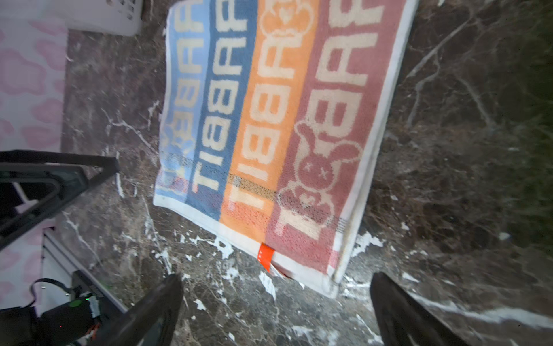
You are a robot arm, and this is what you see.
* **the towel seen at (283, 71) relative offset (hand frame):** 1.0 cm right; 8.6 cm up; 14.3 cm forward.
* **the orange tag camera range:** 18.9 cm.
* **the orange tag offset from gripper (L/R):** 0.7 cm left.
